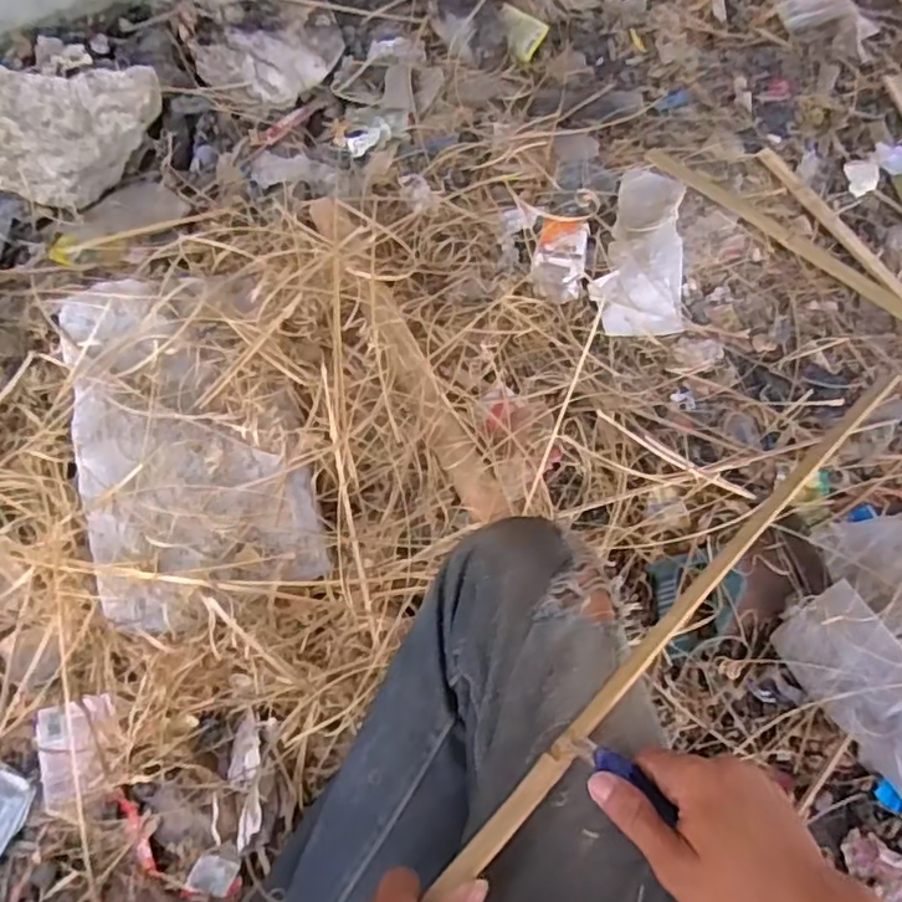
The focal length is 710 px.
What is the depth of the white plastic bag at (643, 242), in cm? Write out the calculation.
Endpoints: (638, 168), (637, 337)
Real span ≈ 22.5 cm
Span in the image = √((638 − 637)² + (337 − 168)²) = 169 px
Depth = focal length × real span ÷ span in the image = 710 × 22.5 ÷ 169 = 94.5 cm
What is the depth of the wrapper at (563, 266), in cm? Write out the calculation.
Endpoints: (563, 218), (554, 303)
Real span ≈ 11.0 cm
Span in the image = √((563 − 554)² + (303 − 218)²) = 85 px
Depth = focal length × real span ÷ span in the image = 710 × 11.0 ÷ 85 = 91.9 cm
